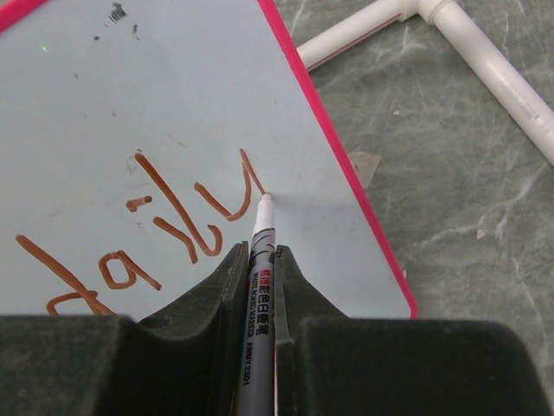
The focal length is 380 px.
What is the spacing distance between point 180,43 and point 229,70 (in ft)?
0.069

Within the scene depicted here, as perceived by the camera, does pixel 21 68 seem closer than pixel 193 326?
No

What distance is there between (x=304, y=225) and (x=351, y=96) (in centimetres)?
21.7

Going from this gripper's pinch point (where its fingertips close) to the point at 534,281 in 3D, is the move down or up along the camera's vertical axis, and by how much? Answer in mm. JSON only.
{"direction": "down", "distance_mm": 42}

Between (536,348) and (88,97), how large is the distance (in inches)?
13.71

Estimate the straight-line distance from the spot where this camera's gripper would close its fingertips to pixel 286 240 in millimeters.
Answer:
51

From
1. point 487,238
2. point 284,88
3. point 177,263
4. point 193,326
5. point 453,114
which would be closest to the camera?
point 193,326

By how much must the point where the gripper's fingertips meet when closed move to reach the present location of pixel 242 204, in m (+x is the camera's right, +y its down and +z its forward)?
(-0.010, -0.020, 0.030)

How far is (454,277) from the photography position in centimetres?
31.4

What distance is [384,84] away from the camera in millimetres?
368

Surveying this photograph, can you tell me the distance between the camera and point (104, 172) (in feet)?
0.485

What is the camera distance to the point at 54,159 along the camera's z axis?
139 mm

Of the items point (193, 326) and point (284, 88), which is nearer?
point (193, 326)

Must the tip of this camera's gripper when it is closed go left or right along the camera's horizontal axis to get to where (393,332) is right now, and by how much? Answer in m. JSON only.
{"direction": "right", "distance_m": 0.016}

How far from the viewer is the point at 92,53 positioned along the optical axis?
0.127 meters

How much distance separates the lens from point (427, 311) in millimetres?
311

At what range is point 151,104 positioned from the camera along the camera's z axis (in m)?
0.142

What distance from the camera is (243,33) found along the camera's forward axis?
0.143 m

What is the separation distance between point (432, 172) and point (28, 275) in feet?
1.023

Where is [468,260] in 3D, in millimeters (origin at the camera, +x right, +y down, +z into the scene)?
(162, 44, 316)

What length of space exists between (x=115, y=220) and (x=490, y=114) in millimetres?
337

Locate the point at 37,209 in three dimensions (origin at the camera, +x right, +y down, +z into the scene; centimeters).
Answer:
(-9.3, 0.0, 14.5)

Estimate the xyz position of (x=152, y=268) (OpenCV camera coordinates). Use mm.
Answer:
(-59, 28, 177)

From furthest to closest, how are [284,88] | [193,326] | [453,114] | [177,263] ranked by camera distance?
1. [453,114]
2. [177,263]
3. [284,88]
4. [193,326]

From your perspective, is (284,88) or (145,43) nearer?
(145,43)

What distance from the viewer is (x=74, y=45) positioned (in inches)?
4.88

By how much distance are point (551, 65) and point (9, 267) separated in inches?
17.49
